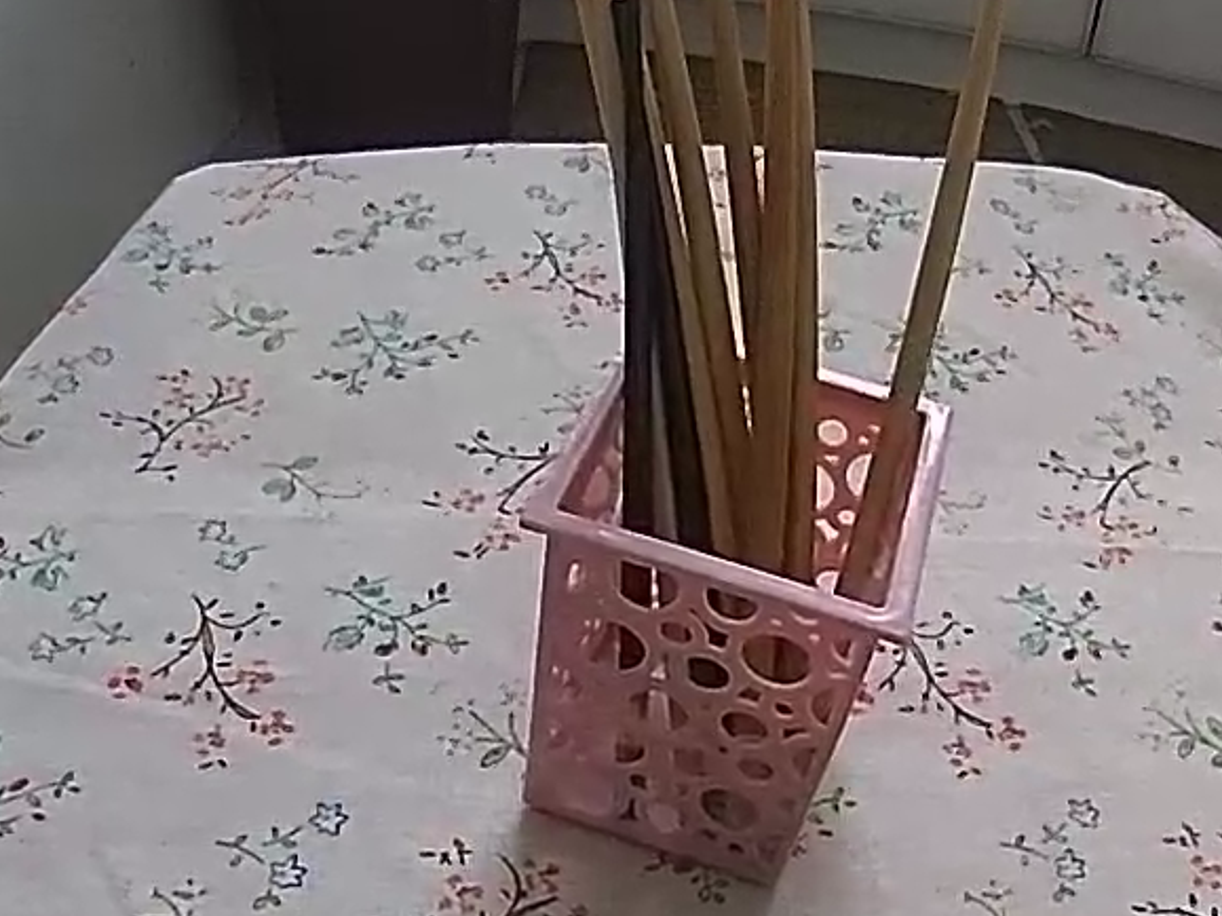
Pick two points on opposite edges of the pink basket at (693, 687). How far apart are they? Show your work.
True size ≈ 6.8 cm
Edges: (545, 583), (877, 645)
Size in the image = √((877 - 545)² + (645 - 583)²) = 338 px
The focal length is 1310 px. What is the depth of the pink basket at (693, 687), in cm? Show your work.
Depth = focal length · true size / size in the image = 1310 · 6.8 / 338 = 26.4 cm
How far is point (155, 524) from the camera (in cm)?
39.7
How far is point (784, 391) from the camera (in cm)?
27.8
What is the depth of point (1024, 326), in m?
0.46
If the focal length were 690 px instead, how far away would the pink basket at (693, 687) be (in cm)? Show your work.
Depth = focal length · true size / size in the image = 690 · 6.8 / 338 = 13.9 cm
